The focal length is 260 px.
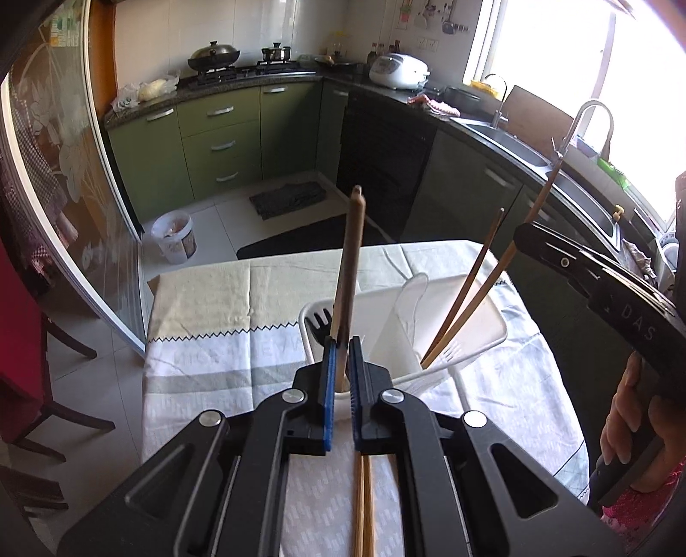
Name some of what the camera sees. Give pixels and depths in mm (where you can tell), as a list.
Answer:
- white plastic utensil holder [485, 317]: 180 mm
- dark-tipped wooden chopstick [350, 266]

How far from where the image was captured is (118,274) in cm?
80.1

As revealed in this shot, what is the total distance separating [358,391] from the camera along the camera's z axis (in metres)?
0.086

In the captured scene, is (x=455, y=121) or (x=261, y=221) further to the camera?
(x=261, y=221)

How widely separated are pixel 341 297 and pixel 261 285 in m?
0.264

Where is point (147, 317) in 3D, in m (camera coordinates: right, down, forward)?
(-0.918, 0.175, 1.001)

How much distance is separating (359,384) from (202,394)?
24.9 cm

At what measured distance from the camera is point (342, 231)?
149.1 centimetres

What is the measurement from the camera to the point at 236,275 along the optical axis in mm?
359

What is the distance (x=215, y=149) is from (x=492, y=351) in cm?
156.6

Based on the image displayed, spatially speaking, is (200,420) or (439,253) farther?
(439,253)

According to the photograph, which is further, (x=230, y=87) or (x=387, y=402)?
(x=230, y=87)

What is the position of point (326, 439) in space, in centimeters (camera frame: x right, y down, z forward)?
(-0.4, 4.6, 6.6)

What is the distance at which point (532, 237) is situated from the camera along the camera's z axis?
123mm

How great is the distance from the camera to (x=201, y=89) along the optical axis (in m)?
0.949

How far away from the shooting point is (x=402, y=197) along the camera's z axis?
46.68 inches

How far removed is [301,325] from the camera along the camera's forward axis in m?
0.153

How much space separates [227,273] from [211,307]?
0.059 metres
